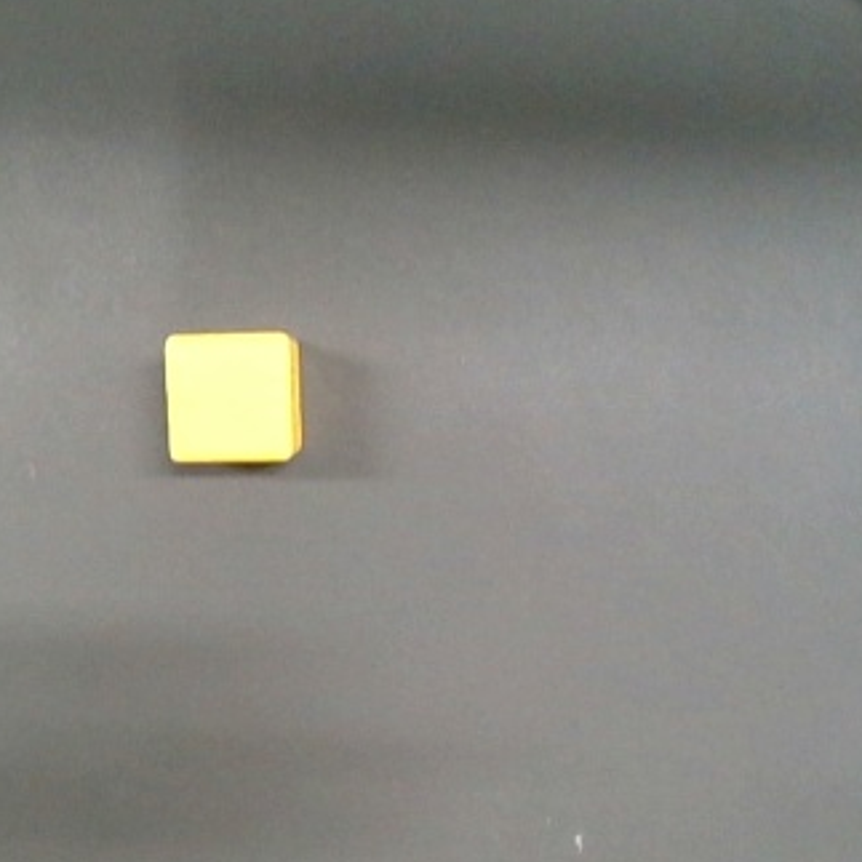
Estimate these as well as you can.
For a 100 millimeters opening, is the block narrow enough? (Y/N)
Y

